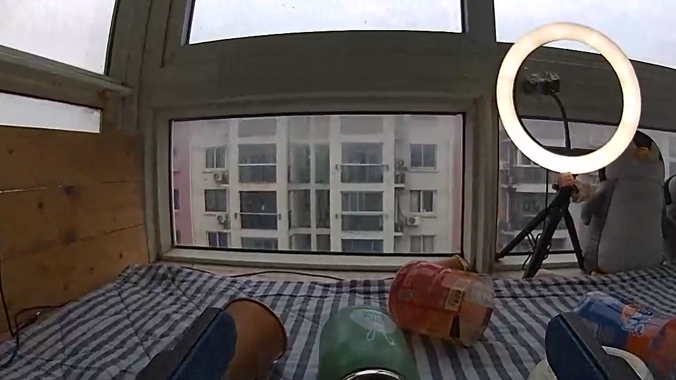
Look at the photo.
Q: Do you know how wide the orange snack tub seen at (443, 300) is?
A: 3.2 inches
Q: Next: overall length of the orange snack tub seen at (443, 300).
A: 4.7 inches
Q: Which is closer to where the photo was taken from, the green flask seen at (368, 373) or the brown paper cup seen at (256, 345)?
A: The green flask
